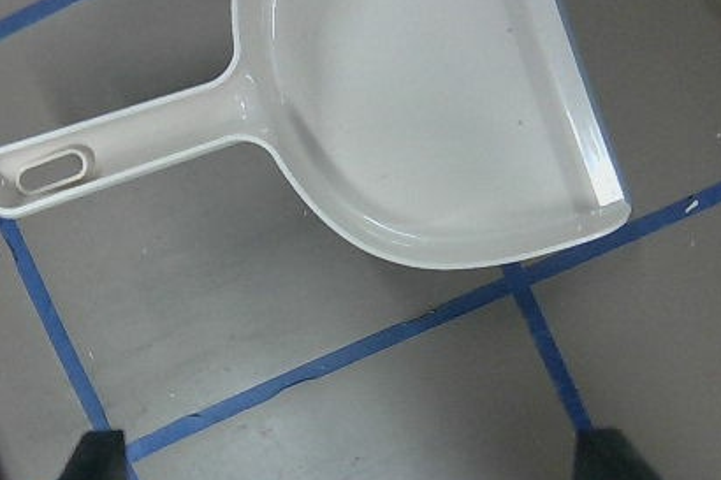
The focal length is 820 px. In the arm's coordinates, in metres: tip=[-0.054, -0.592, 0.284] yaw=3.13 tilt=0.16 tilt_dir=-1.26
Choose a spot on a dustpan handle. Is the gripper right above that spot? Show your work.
Dustpan handle: pixel (43, 171)
Where the gripper would land: (355, 288)
Error right in the image ~ -0.136 m
Error up in the image ~ 0.061 m
Image right, in the arm's axes = (cos(yaw), sin(yaw)) = (cos(3.13), sin(3.13)) = (-1.000, 0.012)
Image up, in the arm's axes = (-sin(yaw), cos(yaw)) = (-0.012, -1.000)
Move = error right * image right + error up * image up = -0.136 * (-1.000, 0.012) + 0.061 * (-0.012, -1.000) = (0.135, -0.063) m
Goal = tip + move = (-0.054, -0.592) + (0.135, -0.063) = (0.081, -0.655) m
Distance to move = sqrt(0.135**2 + (-0.063)**2) = 0.149 m
Lined up (within 0.02 m)? 0.149 >= 0.02, so no
